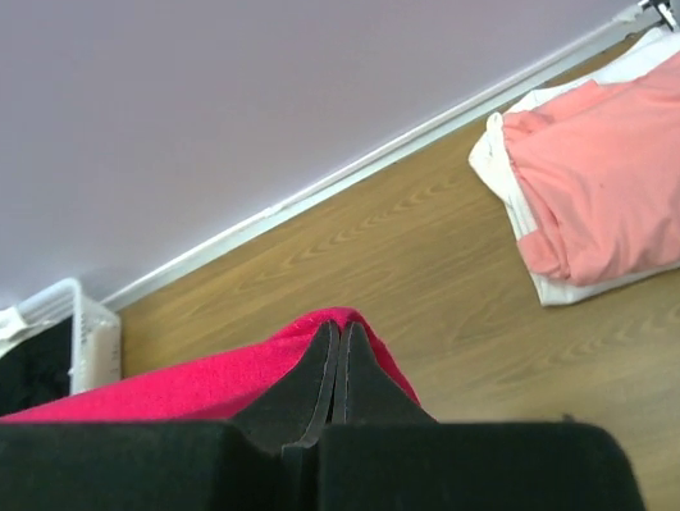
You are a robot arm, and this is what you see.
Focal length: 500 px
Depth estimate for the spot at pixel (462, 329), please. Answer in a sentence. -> The spot at pixel (462, 329) is at a depth of 53.6 centimetres.
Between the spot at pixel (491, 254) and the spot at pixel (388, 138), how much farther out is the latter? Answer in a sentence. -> Seen from the camera, the spot at pixel (388, 138) lies further off than the spot at pixel (491, 254) by about 11.9 centimetres.
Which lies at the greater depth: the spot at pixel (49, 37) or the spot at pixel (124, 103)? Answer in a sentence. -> In terms of distance to the camera, between the spot at pixel (49, 37) and the spot at pixel (124, 103) the larger belongs to the spot at pixel (124, 103).
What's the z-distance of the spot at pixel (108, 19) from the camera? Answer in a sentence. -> Seen from the camera, the spot at pixel (108, 19) lies at a depth of 45.7 centimetres.
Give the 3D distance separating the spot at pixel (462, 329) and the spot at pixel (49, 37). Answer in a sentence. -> The 3D distance between the spot at pixel (462, 329) and the spot at pixel (49, 37) comes to 48.5 centimetres.
